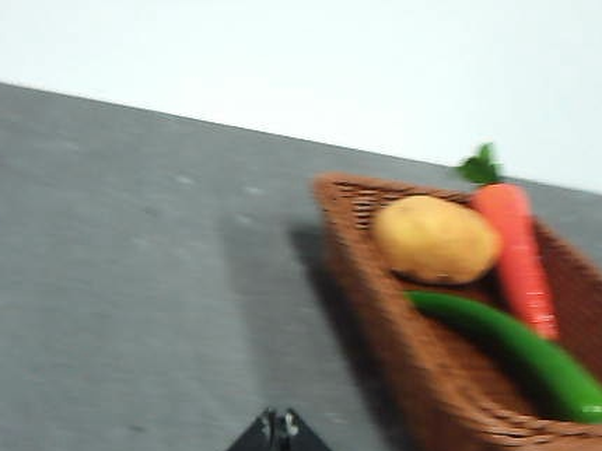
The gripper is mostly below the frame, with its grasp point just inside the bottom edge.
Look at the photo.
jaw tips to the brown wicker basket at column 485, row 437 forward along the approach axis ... 11.2 centimetres
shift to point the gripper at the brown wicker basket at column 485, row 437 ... right 8.5 centimetres and down 7.3 centimetres
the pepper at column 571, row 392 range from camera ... 34.0 centimetres
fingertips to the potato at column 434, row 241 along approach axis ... 31.9 centimetres
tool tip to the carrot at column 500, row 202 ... 40.7 centimetres
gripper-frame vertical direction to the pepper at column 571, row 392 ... down
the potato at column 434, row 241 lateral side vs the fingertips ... right
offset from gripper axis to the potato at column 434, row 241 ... right 10.9 centimetres and down 4.5 centimetres
